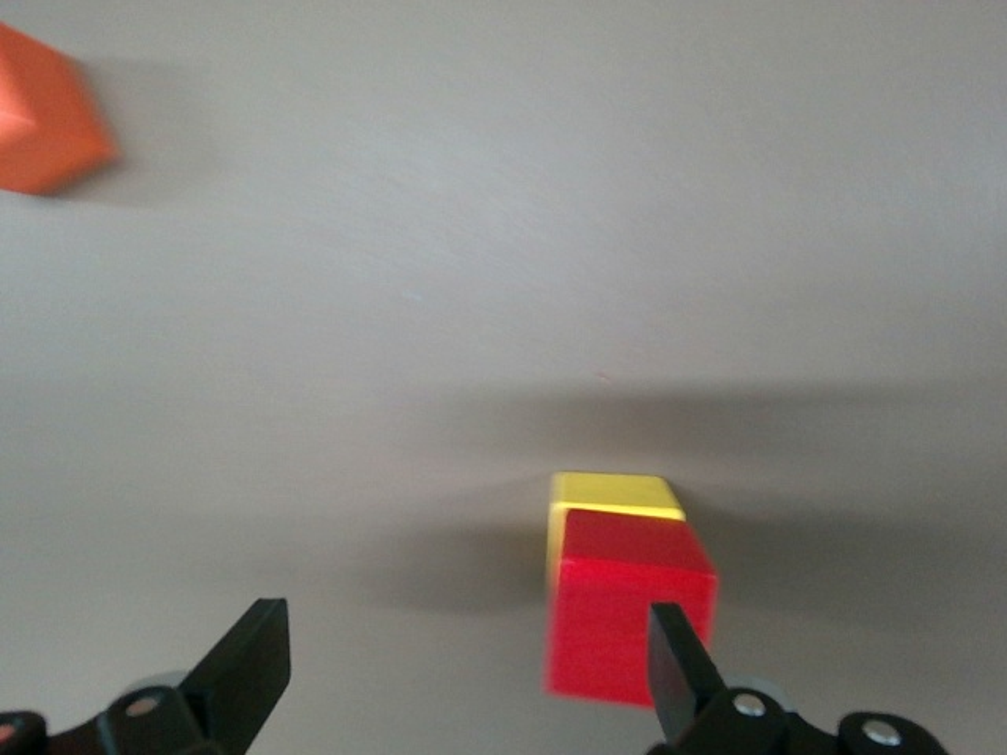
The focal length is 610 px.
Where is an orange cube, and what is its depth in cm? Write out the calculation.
Location: (47, 110)
Edge pixels: (59, 52), (59, 191)
Apparent size = 191 - 52 = 139 px
Physical size: about 5.9 cm
Distance from the camera = focal length * physical size / apparent size = 610 * 5.9 / 139 = 25.9 cm
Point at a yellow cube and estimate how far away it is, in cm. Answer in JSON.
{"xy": [617, 496], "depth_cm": 25.1}
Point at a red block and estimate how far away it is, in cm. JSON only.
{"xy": [630, 604], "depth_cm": 19.5}
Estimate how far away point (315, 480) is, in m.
0.297
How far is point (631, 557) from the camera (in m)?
0.200
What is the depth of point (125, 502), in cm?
30.8
